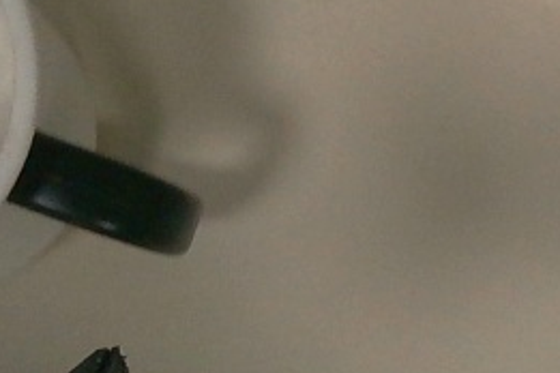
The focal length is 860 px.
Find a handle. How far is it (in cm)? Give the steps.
Position in the image: (76, 185)
Edges: (94, 233), (119, 164)
Size in the image = √((119 - 94)² + (233 - 164)²) = 73 px
Real size ≈ 1.6 cm
Depth = focal length · real size / size in the image = 860 · 1.6 / 73 = 18.8 cm
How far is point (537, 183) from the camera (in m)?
0.269
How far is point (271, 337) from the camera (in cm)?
25.2
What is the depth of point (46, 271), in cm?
24.5
